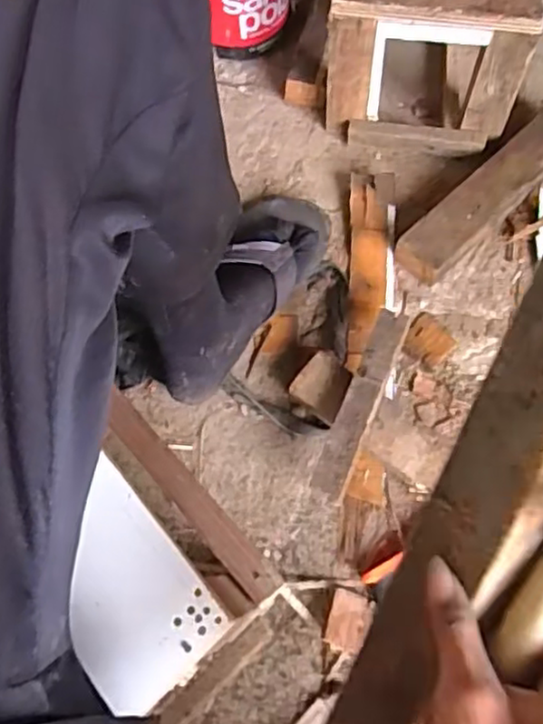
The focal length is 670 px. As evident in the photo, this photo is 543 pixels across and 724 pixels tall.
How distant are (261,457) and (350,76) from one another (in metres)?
0.449

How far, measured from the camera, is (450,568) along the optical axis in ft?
1.234

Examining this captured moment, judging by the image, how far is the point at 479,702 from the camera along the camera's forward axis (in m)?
0.333

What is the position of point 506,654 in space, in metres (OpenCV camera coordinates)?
(0.120, 0.145, 0.362)

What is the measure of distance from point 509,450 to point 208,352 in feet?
1.264

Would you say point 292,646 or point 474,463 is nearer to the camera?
point 474,463

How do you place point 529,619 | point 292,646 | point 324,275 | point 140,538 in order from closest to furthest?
point 529,619
point 140,538
point 292,646
point 324,275

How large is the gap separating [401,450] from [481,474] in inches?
13.02

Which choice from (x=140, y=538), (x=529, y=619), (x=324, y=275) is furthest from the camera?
(x=324, y=275)

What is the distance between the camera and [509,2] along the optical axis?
649 millimetres

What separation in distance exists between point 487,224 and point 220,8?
43.5 cm

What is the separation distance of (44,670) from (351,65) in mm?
650

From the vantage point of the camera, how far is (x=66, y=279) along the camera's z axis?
0.369 meters

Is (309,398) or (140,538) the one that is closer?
(140,538)

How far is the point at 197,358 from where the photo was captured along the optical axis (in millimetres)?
689

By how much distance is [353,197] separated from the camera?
79.8cm

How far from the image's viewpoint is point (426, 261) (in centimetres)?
74.6

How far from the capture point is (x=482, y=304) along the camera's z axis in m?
0.759

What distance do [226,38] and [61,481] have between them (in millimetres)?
694

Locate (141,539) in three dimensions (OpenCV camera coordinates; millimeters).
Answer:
(-92, 124, 518)

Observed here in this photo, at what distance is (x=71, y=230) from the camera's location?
0.366 metres

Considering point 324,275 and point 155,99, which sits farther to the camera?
point 324,275

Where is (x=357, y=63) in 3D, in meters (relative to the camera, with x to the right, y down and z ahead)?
(0.100, -0.347, 0.735)
